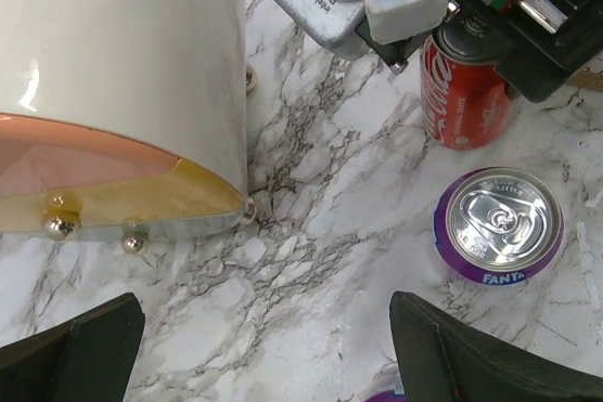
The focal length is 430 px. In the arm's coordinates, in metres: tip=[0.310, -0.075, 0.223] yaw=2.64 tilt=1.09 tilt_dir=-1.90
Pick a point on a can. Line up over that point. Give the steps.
Can: at (497, 217)
Where the gripper would land: (356, 316)
Gap right in the image ≈ 0.091 m
Gap up in the image ≈ 0.046 m
Image right, in the arm's axes = (cos(yaw), sin(yaw)) = (cos(2.64), sin(2.64)) = (-0.877, 0.481)
Image up, in the arm's axes = (-sin(yaw), cos(yaw)) = (-0.481, -0.877)
Move = gap right * image right + gap up * image up = 0.091 * (-0.877, 0.481) + 0.046 * (-0.481, -0.877) = (-0.102, 0.003) m
New position = tip + move = (0.310, -0.075) + (-0.102, 0.003) = (0.208, -0.072) m
Distance to move = sqrt((-0.102)^2 + 0.003^2) = 0.102 m
Already lined up (within 0.02 m)? 0.102 >= 0.02, so no
